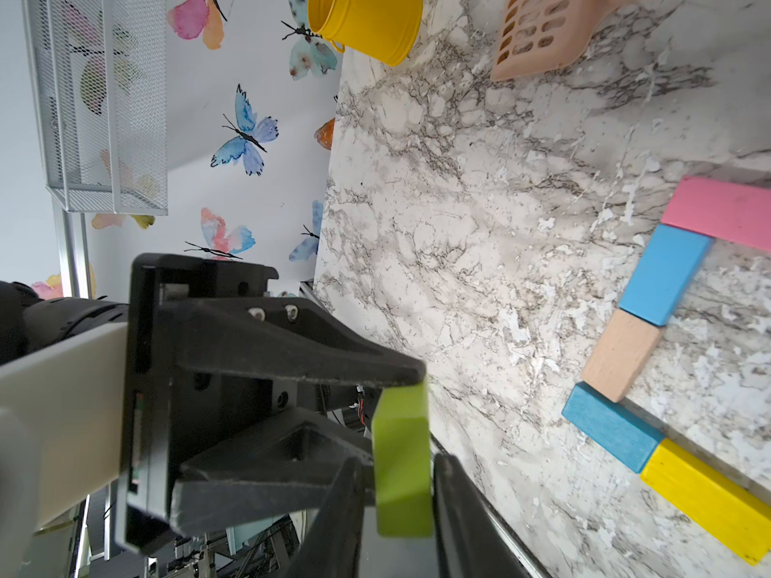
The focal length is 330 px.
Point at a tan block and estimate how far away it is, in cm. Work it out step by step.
Pixel: (622, 355)
Endpoints: (600, 392), (640, 319)
Size in pixels = sqrt((640 - 600)^2 + (392 - 319)^2) = 83 px
Physical size ≈ 5.8 cm
Distance from the camera = focal length * physical size / size in pixels = 330 * 5.8 / 83 = 23.1 cm
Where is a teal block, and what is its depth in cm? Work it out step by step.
Pixel: (612, 426)
Endpoints: (598, 443), (622, 406)
Size in pixels = sqrt((622 - 598)^2 + (443 - 406)^2) = 44 px
Physical size ≈ 3.2 cm
Distance from the camera = focal length * physical size / size in pixels = 330 * 3.2 / 44 = 24.0 cm
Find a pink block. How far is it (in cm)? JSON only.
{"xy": [741, 215], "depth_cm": 18.4}
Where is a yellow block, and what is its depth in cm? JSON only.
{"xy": [714, 499], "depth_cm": 19.8}
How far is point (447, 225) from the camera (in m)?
0.389
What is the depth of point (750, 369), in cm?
19.4
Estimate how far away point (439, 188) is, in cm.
39.8
